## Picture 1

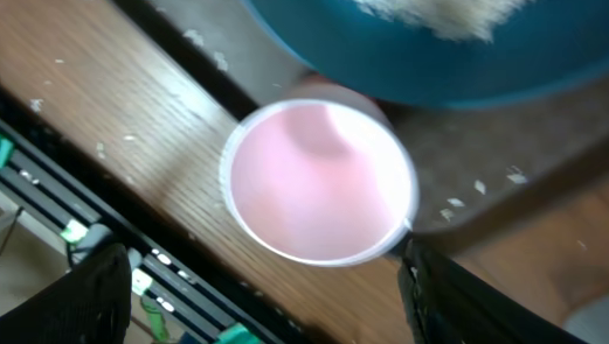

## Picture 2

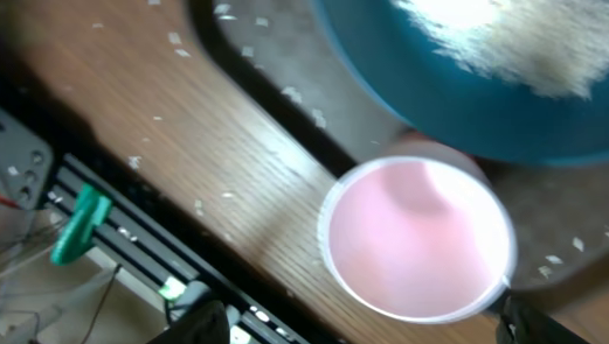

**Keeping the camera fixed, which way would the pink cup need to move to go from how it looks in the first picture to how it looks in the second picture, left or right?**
right

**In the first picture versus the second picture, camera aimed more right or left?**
right

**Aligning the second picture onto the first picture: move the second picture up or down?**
up

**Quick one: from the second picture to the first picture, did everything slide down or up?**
up

